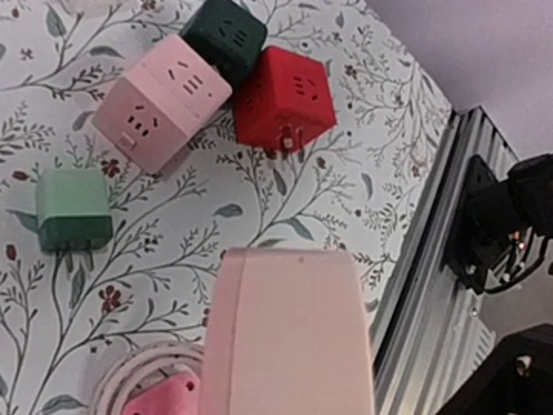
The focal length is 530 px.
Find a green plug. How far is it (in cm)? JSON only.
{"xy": [72, 197], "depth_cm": 28.3}
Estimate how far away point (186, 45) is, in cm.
32.7
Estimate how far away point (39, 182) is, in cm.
28.6
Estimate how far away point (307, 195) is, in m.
0.44
